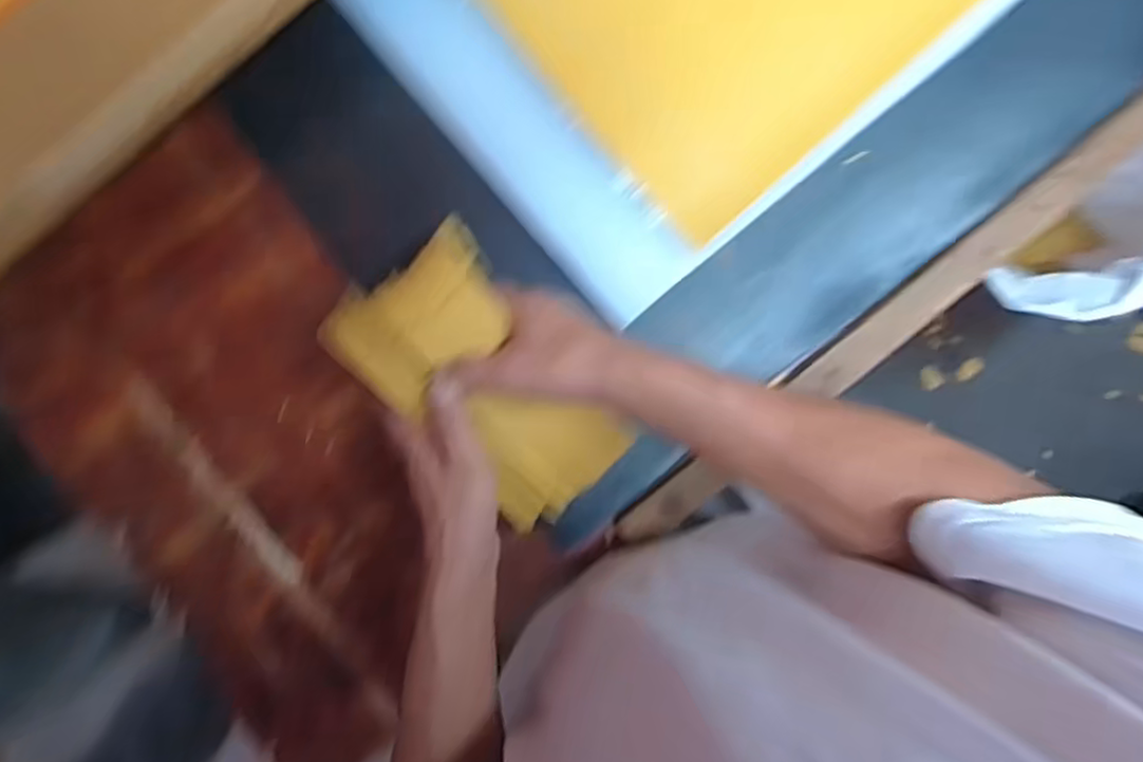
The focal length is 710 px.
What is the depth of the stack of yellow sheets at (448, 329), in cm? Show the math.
Opposite edges: (389, 276), (574, 499)
Real span: about 22.1 cm
Apparent span = sqrt((574 - 389)^2 + (499 - 276)^2) = 290 px
Distance from the camera = focal length * real span / apparent span = 710 * 22.1 / 290 = 54.1 cm
